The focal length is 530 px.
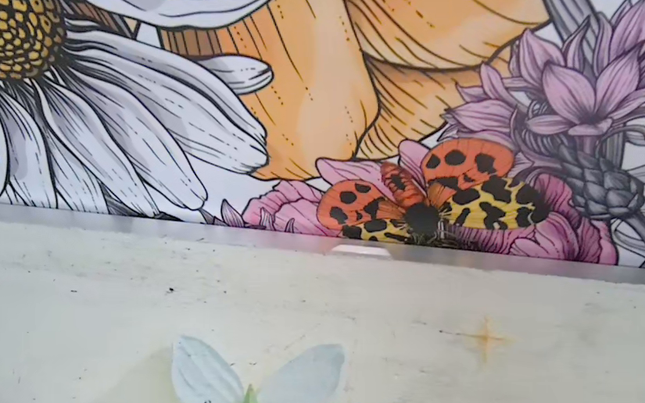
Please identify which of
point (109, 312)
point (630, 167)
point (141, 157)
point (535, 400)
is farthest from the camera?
point (141, 157)

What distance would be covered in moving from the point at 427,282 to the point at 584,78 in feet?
0.45

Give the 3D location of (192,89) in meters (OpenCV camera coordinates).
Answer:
(-0.075, -0.057, 0.333)

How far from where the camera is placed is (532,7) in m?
0.27

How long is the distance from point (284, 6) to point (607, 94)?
0.17 metres

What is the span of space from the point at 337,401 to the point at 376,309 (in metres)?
0.07

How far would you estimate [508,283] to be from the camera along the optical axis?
1.095 ft

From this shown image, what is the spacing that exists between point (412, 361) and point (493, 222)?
4.53 inches

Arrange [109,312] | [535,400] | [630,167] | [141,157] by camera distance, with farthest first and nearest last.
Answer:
[141,157]
[109,312]
[630,167]
[535,400]

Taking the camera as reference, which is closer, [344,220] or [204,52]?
[204,52]

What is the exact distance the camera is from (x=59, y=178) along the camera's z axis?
1.338ft

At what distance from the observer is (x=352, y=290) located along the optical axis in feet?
1.11

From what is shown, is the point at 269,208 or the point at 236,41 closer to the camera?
the point at 236,41

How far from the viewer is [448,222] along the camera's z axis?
367mm

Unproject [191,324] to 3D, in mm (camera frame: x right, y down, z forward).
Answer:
(-82, 74, 327)

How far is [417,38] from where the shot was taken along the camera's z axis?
28.7 centimetres

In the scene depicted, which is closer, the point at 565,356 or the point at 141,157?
the point at 565,356

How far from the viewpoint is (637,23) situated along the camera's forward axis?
26.1cm

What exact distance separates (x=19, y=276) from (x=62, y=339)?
0.06m

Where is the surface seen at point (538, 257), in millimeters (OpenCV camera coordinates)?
(151, 38, 360)

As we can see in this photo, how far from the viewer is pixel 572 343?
0.988 ft

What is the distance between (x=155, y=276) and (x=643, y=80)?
304 millimetres

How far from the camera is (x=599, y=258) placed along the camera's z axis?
364mm
